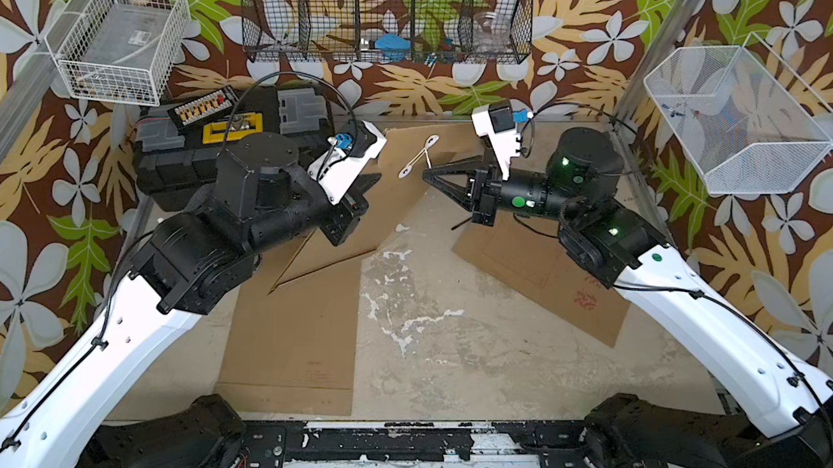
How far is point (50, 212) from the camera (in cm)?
79.0
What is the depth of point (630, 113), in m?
1.224
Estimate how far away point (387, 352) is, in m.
0.860
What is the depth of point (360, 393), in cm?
81.8
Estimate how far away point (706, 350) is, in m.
0.456
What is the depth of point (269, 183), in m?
0.420
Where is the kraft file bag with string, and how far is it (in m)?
(288, 350), 0.860 m
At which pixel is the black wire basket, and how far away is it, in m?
(380, 9), 0.983 m
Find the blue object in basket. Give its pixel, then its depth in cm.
(395, 48), 95.6 cm
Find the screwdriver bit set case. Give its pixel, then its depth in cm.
(187, 112), 96.0 cm
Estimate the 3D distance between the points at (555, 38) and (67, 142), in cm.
103.1
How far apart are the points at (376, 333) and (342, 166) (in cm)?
46.9
